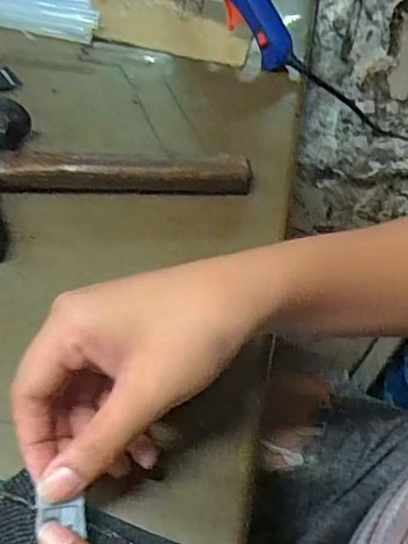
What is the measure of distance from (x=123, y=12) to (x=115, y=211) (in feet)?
0.817

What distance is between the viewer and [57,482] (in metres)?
0.212

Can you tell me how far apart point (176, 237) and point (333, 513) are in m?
0.220

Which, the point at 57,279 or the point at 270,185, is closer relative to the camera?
the point at 57,279

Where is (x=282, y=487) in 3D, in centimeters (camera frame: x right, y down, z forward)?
(6.1, 16.8, 42.0)

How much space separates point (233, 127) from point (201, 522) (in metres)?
0.291

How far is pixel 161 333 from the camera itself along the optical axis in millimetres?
211

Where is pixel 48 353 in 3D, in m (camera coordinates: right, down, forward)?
(-0.062, 0.032, 0.213)

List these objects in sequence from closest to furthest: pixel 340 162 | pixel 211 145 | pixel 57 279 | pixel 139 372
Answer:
1. pixel 139 372
2. pixel 57 279
3. pixel 211 145
4. pixel 340 162

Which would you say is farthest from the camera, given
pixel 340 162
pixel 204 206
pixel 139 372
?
pixel 340 162

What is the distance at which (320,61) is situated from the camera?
59.8cm

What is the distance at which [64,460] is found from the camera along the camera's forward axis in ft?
0.702

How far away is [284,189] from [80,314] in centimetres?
21.9

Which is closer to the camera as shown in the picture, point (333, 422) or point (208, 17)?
point (333, 422)

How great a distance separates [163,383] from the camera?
0.209 metres

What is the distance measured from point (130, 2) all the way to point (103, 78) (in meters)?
0.123

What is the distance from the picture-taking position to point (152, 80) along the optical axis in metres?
0.458

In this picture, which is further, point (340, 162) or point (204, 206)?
point (340, 162)

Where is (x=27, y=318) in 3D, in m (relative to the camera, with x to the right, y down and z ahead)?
(-0.101, 0.027, 0.309)

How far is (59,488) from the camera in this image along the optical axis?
0.692 ft

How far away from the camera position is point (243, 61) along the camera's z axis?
1.588ft

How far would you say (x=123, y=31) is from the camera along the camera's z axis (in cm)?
49.7

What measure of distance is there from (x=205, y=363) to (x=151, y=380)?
2.2 cm
